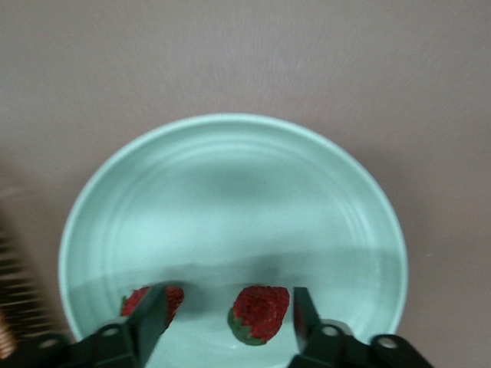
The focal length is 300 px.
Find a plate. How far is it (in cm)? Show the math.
Position in the image: (229, 146)
Edge pixels: (61, 241), (403, 241)
Span in pixels = 403 - 61 = 342 px
Real span ≈ 18.9 cm
Distance from the camera = focal length × real span / span in pixels = 300 × 18.9 / 342 = 16.6 cm
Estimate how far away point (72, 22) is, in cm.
16.4
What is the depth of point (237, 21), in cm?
16.4
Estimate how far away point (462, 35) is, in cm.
16.5
